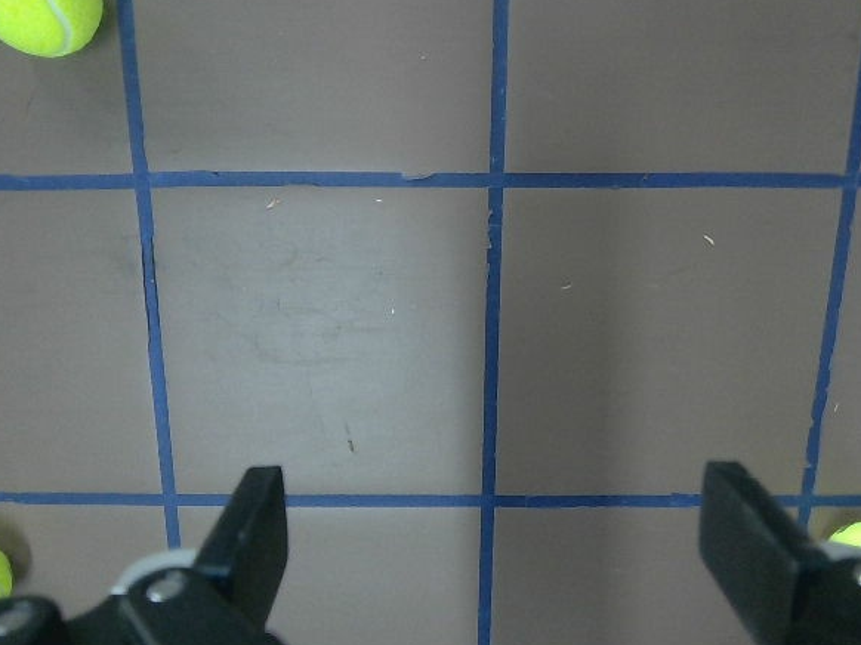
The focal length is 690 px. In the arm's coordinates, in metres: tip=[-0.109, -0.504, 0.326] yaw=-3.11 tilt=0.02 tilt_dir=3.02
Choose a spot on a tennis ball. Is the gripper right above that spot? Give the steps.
Tennis ball: at (37, 0)
Spot straight below the gripper: (462, 265)
Error right in the picture ≈ -0.237 m
Error up in the picture ≈ 0.164 m
Picture right, in the arm's axes = (cos(yaw), sin(yaw)) = (cos(-3.11), sin(-3.11)) = (-1.000, -0.032)
Picture up, in the arm's axes = (-sin(yaw), cos(yaw)) = (0.032, -1.000)
Move = error right × picture right + error up × picture up = -0.237 × (-1.000, -0.032) + 0.164 × (0.032, -1.000) = (0.242, -0.156) m
Goal = tip + move = (-0.109, -0.504) + (0.242, -0.156) = (0.133, -0.660) m
Distance to move = √(0.242² + (-0.156)²) = 0.288 m
Lined up (within 0.02 m)? 0.288 ≥ 0.02, so no
